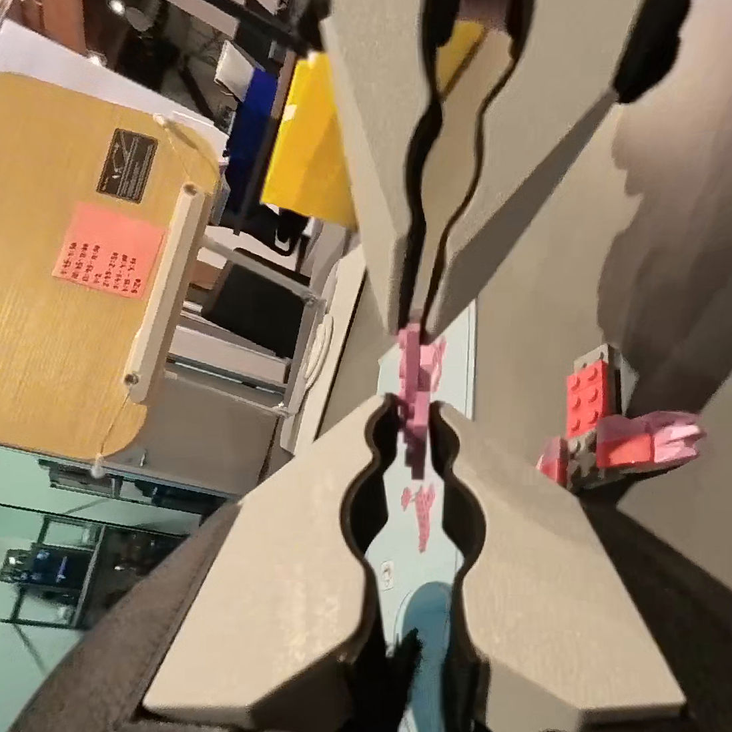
Can you tell how far the point at x=468, y=390 is from the camera? Answer in a sentence. The point at x=468, y=390 appears at a camera distance of 274 millimetres.
Tell me whether the point at x=360, y=455 is closer to the camera than the point at x=222, y=283. Return a boolean. True
In the actual world, the point at x=468, y=390 is how far from the point at x=348, y=296? Answer in a sentence. The point at x=348, y=296 lies at a distance from the point at x=468, y=390 of about 308 millimetres.
From the camera, how far is the point at x=402, y=74? Answer in a sentence. From the lens, the point at x=402, y=74 is about 121 millimetres away.
Find which of the point at x=109, y=129 and the point at x=1, y=458 lies farther from the camera. Answer in a sentence. Of the pair the point at x=109, y=129 and the point at x=1, y=458, the one farther out is the point at x=1, y=458.
